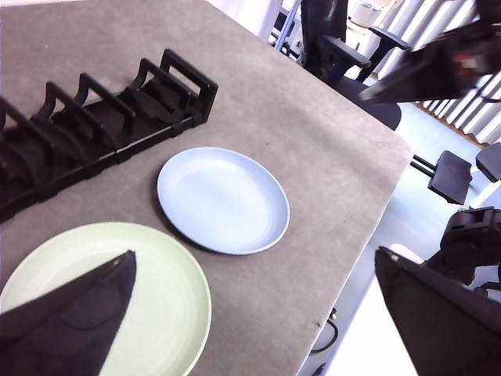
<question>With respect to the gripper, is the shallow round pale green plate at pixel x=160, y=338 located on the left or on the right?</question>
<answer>Left.</answer>
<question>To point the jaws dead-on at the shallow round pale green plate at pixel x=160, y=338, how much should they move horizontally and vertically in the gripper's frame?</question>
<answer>0.10 m to the left / 0.20 m down.</answer>
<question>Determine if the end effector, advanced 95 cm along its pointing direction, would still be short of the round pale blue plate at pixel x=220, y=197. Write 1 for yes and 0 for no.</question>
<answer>0</answer>
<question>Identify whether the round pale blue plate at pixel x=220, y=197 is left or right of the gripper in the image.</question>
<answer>Left.</answer>
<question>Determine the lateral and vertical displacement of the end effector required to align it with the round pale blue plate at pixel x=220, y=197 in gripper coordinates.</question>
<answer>0.05 m to the left / 0.13 m down.</answer>
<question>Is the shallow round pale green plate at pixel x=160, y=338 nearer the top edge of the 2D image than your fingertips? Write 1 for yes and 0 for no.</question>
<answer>0.</answer>
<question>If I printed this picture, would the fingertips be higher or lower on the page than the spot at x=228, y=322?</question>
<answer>Higher.</answer>
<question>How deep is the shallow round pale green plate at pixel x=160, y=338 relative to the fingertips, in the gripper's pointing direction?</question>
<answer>0.17 m.</answer>
